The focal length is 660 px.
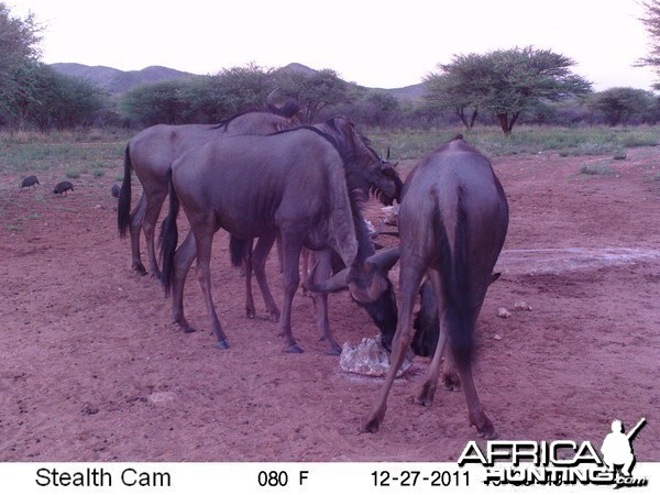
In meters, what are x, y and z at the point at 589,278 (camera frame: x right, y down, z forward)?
(2.75, 0.33, 7.01)

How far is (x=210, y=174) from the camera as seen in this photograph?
5.46 m

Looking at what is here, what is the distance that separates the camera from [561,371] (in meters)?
4.73

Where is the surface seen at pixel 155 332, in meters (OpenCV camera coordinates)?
(-1.49, 0.73, 5.64)

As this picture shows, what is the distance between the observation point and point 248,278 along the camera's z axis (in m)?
6.15

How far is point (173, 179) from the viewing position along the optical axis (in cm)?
566

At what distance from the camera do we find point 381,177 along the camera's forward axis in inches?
234

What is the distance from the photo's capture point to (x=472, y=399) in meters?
3.70

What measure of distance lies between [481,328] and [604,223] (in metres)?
5.24

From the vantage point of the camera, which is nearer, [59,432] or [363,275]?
[59,432]

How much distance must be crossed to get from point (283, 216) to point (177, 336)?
1412 mm

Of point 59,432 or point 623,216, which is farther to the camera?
point 623,216

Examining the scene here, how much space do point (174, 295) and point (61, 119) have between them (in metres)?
36.4

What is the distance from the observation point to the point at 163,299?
6637mm

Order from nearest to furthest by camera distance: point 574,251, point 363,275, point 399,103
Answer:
point 363,275 < point 574,251 < point 399,103

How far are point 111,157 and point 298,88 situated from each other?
16.4m

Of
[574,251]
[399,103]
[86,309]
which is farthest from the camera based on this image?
[399,103]

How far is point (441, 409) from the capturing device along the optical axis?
416cm

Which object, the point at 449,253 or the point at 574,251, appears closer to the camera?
the point at 449,253

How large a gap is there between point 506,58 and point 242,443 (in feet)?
106

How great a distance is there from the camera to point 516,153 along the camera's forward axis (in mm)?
20312

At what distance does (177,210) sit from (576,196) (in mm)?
8558

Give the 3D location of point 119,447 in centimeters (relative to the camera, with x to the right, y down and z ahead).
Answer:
(-116, 110, 362)
